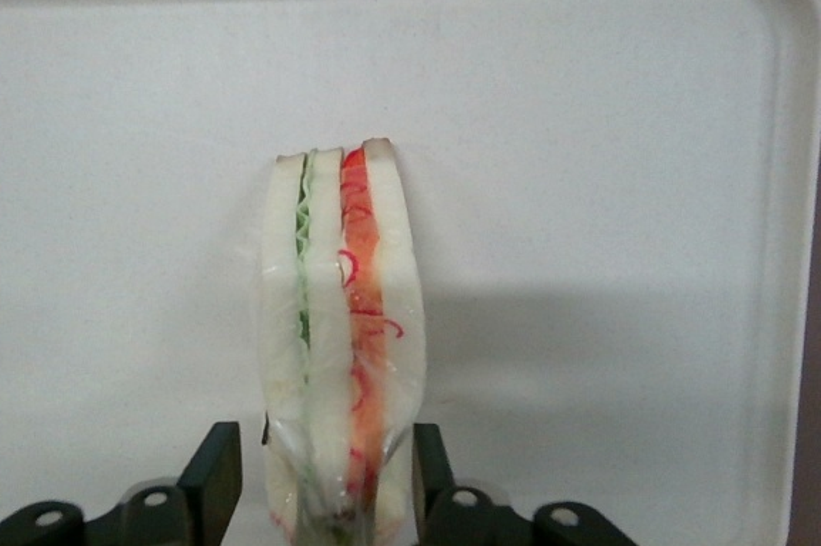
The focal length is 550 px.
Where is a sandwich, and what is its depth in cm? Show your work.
Position in the image: (337, 336)
Edges: (260, 375), (425, 367)
Size in the image = √((425 − 260)² + (375 − 367)²) = 165 px
Real size ≈ 4.7 cm
Distance from the camera = focal length × real size ÷ size in the image = 550 × 4.7 ÷ 165 = 15.7 cm
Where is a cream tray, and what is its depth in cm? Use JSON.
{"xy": [594, 138], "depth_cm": 22.1}
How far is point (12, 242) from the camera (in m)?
0.224
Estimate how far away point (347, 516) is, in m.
0.147
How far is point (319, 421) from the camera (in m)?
0.151
